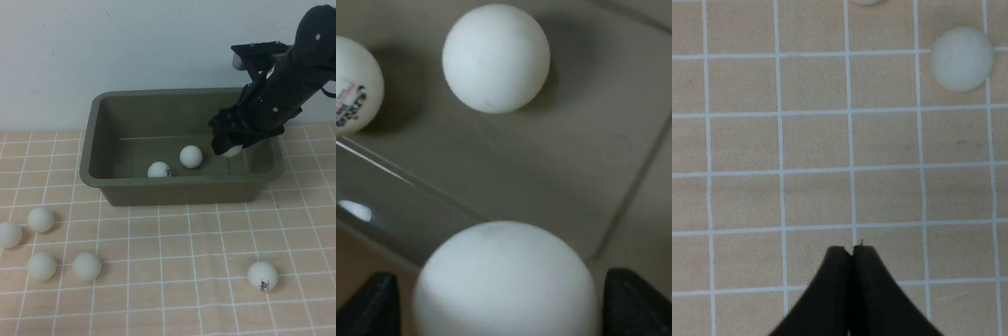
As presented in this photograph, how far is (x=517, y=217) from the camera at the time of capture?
0.722 feet

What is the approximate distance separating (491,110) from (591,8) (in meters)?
0.06

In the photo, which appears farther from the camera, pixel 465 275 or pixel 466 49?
pixel 466 49

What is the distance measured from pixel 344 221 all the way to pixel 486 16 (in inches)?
4.11

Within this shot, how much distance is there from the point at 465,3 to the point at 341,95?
67mm

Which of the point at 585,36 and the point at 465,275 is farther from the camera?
the point at 585,36

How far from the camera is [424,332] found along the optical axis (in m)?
0.11

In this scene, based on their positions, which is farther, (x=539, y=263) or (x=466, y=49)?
(x=466, y=49)

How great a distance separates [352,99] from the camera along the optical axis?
20.7 cm

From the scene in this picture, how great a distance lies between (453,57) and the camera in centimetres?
19.9

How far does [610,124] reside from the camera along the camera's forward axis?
0.22m

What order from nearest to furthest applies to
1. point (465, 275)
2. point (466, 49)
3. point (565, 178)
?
1. point (465, 275)
2. point (466, 49)
3. point (565, 178)

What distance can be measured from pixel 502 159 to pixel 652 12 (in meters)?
0.08

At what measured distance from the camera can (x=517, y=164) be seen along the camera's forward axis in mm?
222

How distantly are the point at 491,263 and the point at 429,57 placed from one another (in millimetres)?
146

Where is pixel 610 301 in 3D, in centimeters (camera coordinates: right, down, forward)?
(2.1, 2.6, 10.9)

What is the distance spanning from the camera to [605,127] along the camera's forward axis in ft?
0.71

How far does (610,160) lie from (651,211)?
0.080 ft

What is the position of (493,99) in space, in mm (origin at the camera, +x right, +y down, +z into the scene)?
(-4, -25, 201)

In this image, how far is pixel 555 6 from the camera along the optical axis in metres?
0.23

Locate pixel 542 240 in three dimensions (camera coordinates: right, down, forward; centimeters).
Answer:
(0.8, 1.5, 11.3)

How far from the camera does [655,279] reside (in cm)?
20.9

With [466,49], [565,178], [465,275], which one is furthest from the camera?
[565,178]
